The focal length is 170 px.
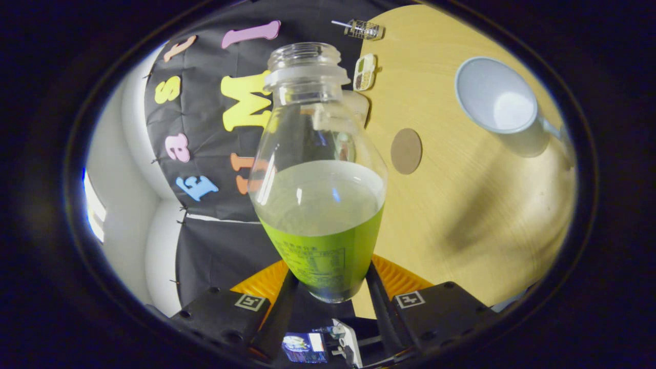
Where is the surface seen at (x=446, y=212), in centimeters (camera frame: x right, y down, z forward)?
(16.9, 4.2, 19.9)

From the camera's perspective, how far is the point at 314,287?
97 mm

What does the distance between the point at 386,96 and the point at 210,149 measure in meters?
0.95

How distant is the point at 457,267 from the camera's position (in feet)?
0.49

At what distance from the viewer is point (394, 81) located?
1.034 feet

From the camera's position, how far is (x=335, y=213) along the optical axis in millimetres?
59

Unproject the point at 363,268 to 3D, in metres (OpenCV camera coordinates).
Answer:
(0.020, 0.060, 0.095)

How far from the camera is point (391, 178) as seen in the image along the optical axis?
0.38 meters

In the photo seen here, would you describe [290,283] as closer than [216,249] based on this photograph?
Yes

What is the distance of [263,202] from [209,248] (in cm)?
124.3

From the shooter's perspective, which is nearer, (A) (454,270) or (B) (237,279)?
(A) (454,270)

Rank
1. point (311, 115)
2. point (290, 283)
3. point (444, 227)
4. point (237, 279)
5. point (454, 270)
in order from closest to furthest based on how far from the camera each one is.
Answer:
point (311, 115) < point (290, 283) < point (454, 270) < point (444, 227) < point (237, 279)

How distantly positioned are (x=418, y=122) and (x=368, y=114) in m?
0.26

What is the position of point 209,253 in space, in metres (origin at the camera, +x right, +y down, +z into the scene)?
(-0.859, 0.521, 0.815)

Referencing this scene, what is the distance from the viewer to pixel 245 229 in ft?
3.35

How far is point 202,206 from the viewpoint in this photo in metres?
1.10

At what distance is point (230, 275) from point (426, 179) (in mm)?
1136

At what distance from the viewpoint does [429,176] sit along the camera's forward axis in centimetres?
24.5

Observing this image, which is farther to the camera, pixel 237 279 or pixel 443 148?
pixel 237 279

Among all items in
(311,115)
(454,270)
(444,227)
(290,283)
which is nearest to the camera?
(311,115)

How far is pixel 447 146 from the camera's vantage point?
200 mm

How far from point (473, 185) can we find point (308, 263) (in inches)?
8.52

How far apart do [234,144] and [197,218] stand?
87.9 cm
